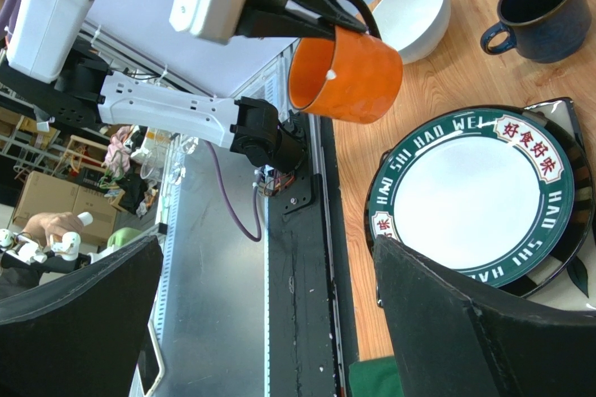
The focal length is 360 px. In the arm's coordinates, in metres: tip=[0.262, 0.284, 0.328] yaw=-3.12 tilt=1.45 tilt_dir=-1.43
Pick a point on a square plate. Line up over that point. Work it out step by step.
Square plate: pixel (588, 287)
Going straight down, the gripper lands at: (497, 335)
Gap right in the picture ≈ 0.082 m
Gap up in the picture ≈ 0.026 m
Picture right, in the arm's axes = (cos(yaw), sin(yaw)) = (cos(-3.12), sin(-3.12)) = (-1.000, -0.022)
Picture up, in the arm's axes = (-sin(yaw), cos(yaw)) = (0.022, -1.000)
Move = gap right · picture right + gap up · picture up = 0.082 · (-1.000, -0.022) + 0.026 · (0.022, -1.000) = (-0.081, -0.028) m
Target = tip + move = (0.262, 0.284) + (-0.081, -0.028) = (0.181, 0.256) m
Length of the move = √((-0.081)² + (-0.028)²) = 0.086 m
Lined up before moving (within 0.02 m)? 0.086 ≥ 0.02, so no
